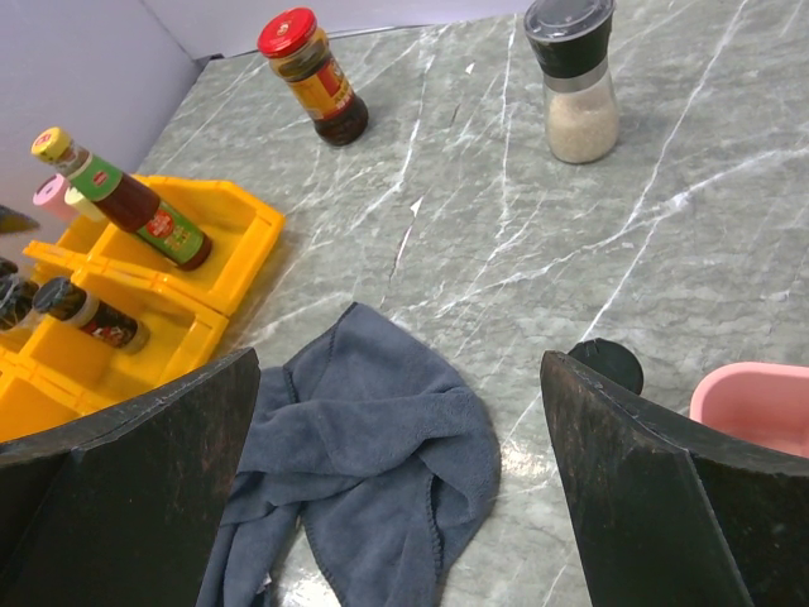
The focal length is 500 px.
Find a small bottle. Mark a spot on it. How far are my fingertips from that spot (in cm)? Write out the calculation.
Where the fingertips would meet: at (395, 362), depth ≈ 14.9 cm
Small bottle: at (63, 300), depth ≈ 47.0 cm
Forward = object depth - fingertip depth = 47.0 - 14.9 = 32.1 cm
Right of the fingertips ≈ -32.9 cm
Down from the fingertips ≈ -1.9 cm
Straight-line distance = √(forward² + right² + down²) = √(32.1² + (-32.9)² + (-1.9)²) = 46.0 cm
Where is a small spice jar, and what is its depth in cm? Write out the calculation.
Location: (293, 43)
Opposite edges: (294, 93), (336, 63)
Apparent size = √((336 - 294)² + (93 - 63)²) = 52 px
Real size ≈ 5.4 cm
Distance from the camera = focal length × real size / apparent size = 500 × 5.4 / 52 = 51.9 cm
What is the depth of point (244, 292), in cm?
49.8
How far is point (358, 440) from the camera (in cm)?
36.8
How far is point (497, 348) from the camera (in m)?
0.393
